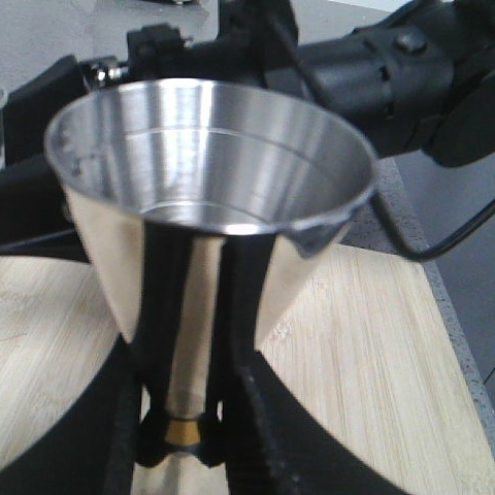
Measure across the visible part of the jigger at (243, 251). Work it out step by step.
Physical span ≈ 4.2 cm
Edges: (105, 293), (348, 221)
Apparent span = √((348 − 105)² + (293 − 221)²) = 253 px
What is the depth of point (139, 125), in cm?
11.2
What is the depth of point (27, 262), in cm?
25.5
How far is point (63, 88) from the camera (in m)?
0.209
